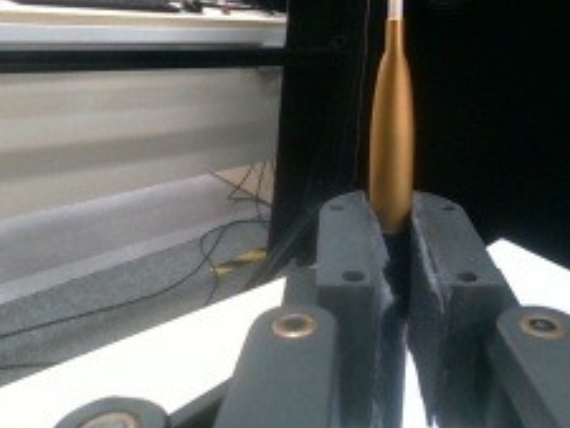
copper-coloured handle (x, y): [391, 117]
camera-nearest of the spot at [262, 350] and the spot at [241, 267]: spot at [262, 350]
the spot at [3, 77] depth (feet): 4.2
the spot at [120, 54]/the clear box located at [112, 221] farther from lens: No clear box in this image.
